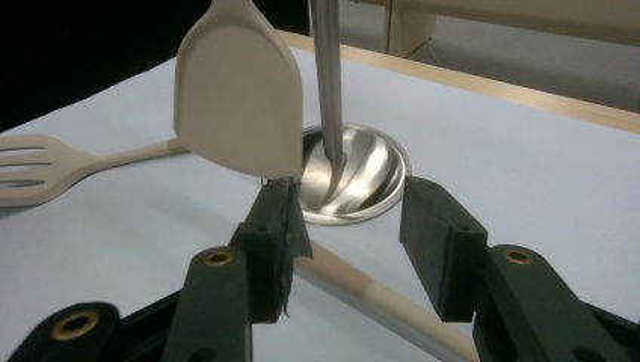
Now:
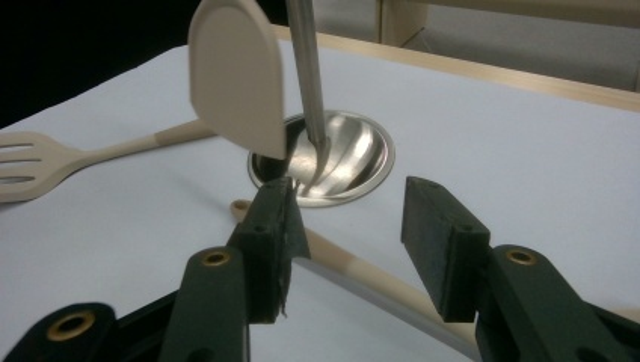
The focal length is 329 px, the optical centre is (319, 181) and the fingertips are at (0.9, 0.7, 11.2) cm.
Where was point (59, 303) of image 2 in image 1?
[64, 304]
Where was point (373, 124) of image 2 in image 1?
[388, 139]
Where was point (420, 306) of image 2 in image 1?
[427, 328]
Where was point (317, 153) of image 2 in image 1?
[332, 168]
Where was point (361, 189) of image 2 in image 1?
[377, 208]
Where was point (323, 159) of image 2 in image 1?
[338, 174]
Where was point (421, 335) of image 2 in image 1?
[428, 357]
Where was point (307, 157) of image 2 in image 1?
[322, 173]
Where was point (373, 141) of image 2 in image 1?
[388, 156]
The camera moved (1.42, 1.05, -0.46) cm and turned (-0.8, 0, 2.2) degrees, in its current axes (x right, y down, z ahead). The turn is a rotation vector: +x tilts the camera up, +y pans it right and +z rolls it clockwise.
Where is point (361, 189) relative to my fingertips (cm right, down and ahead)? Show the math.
Match in image 1: (377, 208)
Lens distortion: small
With the camera's turn undone = (377, 208) rotated by (0.8, 0, -2.2) degrees = (378, 201)
Parallax in x = 378 − 361 = 17 px
Pixels from centre = 378 − 319 = 59 px
Depth = (focal length × move right − pixels from centre × move ahead) / parallax = (329 × 1.42 − 59 × (-0.46)) / 17 = (467.18 − (-27.14)) / 17 = 494.32 / 17 = 29.1 cm
Right of the camera = (x − centre x) × depth / focal length = (361 − 319) × 29.1 / 329 = 3.7 cm
Down from the camera = (y − centre y) × depth / focal length = (189 − 181) × 29.1 / 329 = 0.7 cm
Offset = (right, down, depth) − fingertips = (3.7, 0.7, 29.1) − (0.9, 0.7, 11.2) = (2.8, 0.0, 17.9) cm
Is that point where the fingertips would close? no
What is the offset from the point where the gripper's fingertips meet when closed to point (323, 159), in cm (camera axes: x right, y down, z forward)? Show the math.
Match in image 1: (338, 174)
Lens distortion: small
With the camera's turn undone = (338, 174) rotated by (0.8, 0, -2.2) degrees = (338, 169)
Parallax in x = 338 − 323 = 15 px
Pixels from centre = 338 − 319 = 19 px
Depth = (focal length × move right − pixels from centre × move ahead) / parallax = (329 × 1.42 − 19 × (-0.46)) / 15 = (467.18 − (-8.74)) / 15 = 475.92 / 15 = 31.7 cm
Right of the camera = (x − centre x) × depth / focal length = (323 − 319) × 31.7 / 329 = 0.4 cm
Down from the camera = (y − centre y) × depth / focal length = (159 − 181) × 31.7 / 329 = -2.1 cm
Offset = (right, down, depth) − fingertips = (0.4, -2.1, 31.7) − (0.9, 0.7, 11.2) = (-0.5, -2.8, 20.5) cm
Is that point where the fingertips would close? no
